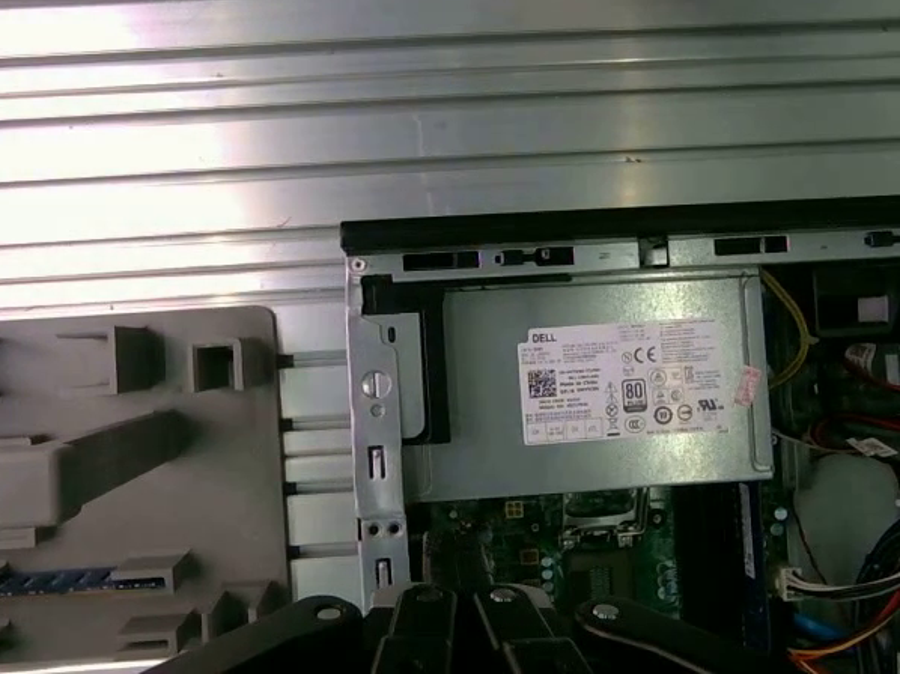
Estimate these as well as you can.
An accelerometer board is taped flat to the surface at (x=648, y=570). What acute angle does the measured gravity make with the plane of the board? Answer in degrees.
88
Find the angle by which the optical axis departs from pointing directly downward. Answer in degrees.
4
